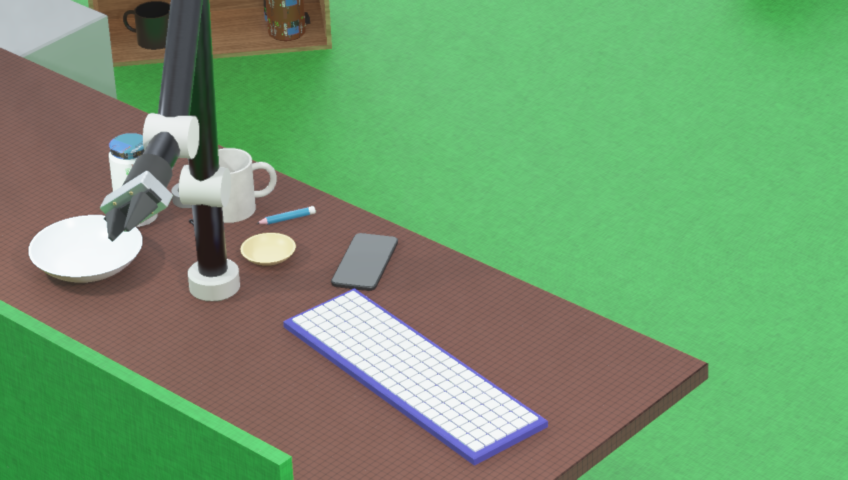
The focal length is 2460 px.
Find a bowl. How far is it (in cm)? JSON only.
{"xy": [83, 250], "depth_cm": 376.2}
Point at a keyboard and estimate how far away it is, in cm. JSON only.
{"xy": [416, 376], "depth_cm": 343.2}
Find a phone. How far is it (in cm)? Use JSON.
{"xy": [364, 262], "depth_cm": 370.0}
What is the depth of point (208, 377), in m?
3.48
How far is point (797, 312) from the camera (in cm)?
476.7
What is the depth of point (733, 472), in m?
4.35
